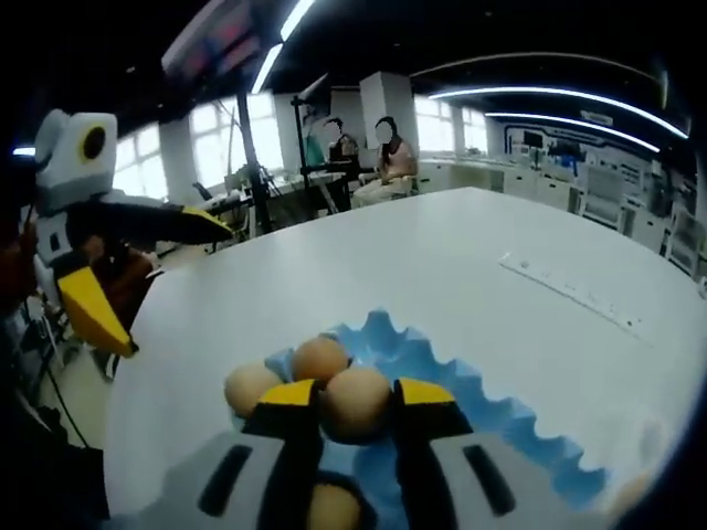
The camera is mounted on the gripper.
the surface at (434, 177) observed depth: 2.85 metres
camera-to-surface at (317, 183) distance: 1.90 metres
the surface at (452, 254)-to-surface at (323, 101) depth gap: 0.92 metres
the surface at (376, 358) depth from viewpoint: 0.17 metres
